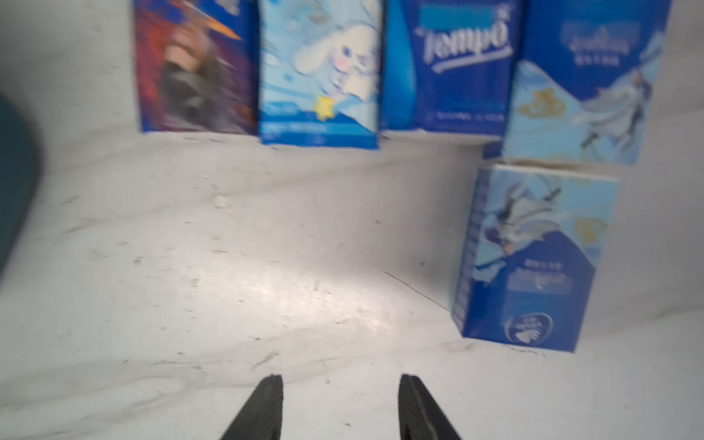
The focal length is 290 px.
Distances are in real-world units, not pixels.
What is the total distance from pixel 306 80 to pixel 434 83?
5.1 centimetres

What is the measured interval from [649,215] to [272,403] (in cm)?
19.2

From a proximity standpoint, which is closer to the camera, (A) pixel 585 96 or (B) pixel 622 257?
(A) pixel 585 96

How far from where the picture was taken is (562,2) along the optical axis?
11.1 cm

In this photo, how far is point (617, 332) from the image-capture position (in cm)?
16.0

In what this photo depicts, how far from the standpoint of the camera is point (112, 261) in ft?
0.533

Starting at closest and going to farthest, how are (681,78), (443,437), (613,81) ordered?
(443,437)
(613,81)
(681,78)

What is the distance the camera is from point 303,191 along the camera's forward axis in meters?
0.154

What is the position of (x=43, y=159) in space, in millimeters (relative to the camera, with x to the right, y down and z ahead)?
(-172, -31, 155)

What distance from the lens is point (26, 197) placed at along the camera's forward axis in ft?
0.505

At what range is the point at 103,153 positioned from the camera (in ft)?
0.505

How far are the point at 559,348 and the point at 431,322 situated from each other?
0.057m

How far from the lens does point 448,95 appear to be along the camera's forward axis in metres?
0.116

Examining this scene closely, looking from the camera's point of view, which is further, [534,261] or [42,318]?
[42,318]

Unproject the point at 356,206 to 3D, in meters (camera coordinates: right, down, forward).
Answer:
(0.002, -0.007, 0.154)

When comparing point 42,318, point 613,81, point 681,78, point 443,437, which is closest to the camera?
point 443,437

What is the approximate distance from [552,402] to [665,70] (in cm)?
16.6

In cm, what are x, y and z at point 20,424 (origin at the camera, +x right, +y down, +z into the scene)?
(-22.1, 12.7, 18.0)

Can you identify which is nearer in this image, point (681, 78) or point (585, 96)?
point (585, 96)

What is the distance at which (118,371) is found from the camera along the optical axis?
0.565ft

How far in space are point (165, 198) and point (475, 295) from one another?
165mm

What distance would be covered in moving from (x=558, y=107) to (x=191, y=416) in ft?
0.806

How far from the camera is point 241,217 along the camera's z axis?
15.6 centimetres
